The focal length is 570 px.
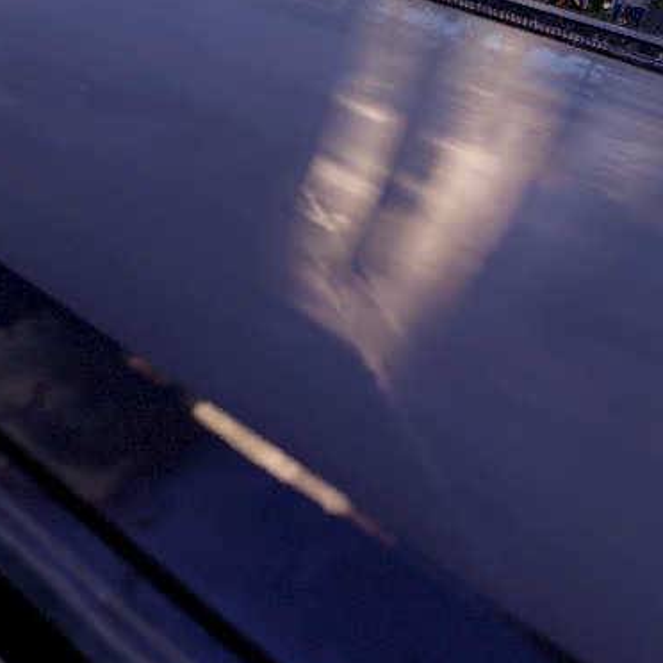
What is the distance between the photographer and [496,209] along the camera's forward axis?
541 mm

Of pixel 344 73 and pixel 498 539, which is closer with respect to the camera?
pixel 498 539

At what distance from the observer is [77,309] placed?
0.95ft

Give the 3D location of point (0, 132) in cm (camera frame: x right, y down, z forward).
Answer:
(-25, -15, 44)

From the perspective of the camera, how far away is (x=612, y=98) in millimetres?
1332

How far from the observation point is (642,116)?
1212 mm

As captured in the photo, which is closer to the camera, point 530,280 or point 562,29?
point 530,280

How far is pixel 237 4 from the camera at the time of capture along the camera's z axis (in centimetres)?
123

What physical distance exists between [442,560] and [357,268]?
0.71 feet

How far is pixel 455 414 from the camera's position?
284mm

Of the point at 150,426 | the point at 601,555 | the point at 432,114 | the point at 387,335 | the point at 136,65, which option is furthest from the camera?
the point at 432,114

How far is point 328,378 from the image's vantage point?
0.29m

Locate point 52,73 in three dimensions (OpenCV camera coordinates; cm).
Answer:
(-28, -26, 58)

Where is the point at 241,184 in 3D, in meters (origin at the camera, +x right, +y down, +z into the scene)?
(-0.07, -0.12, 0.46)

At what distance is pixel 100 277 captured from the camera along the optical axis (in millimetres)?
317

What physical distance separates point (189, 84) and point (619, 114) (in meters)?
0.92

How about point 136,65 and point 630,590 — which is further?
point 136,65

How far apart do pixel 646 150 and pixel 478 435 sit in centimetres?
86

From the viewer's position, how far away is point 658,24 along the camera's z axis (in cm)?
3576

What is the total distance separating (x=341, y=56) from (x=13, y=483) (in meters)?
0.93

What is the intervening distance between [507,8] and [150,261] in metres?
5.13

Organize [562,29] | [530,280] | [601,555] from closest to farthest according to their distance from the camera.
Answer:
1. [601,555]
2. [530,280]
3. [562,29]

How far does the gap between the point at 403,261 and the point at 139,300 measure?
19 cm
